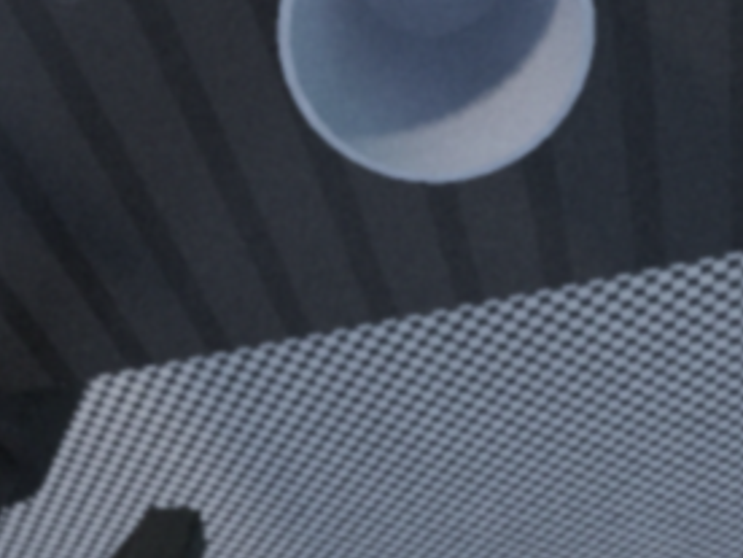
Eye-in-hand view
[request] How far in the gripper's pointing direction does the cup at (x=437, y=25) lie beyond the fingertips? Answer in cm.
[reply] 23.7 cm forward.
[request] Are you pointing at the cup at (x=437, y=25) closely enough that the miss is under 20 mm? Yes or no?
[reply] yes
